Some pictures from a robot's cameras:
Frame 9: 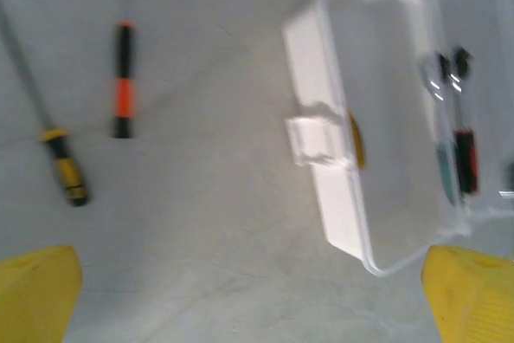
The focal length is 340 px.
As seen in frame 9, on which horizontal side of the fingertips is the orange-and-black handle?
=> left
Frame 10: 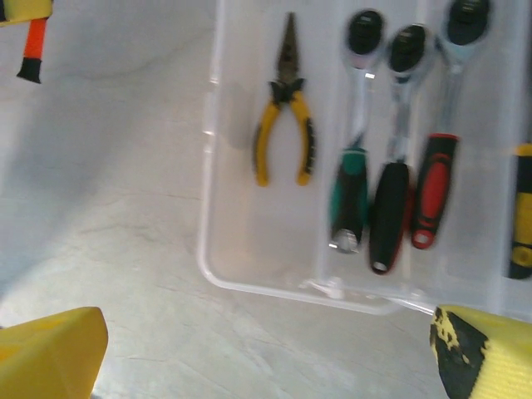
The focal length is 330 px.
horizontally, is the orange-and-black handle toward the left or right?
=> right
